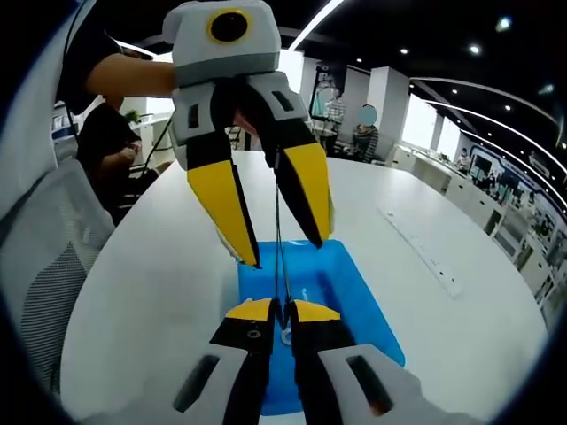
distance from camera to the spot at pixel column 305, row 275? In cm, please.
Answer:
22.9 cm
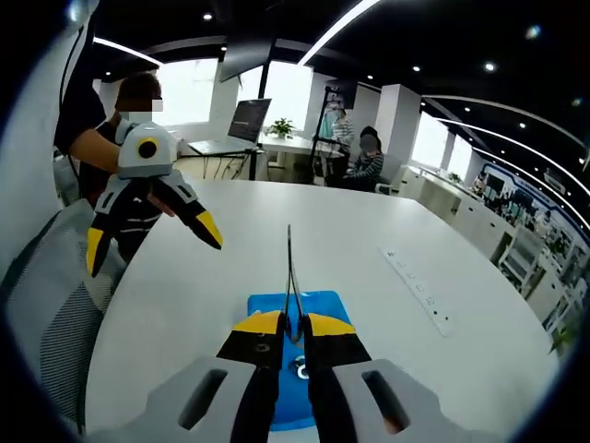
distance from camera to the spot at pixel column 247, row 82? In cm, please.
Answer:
336.5 cm
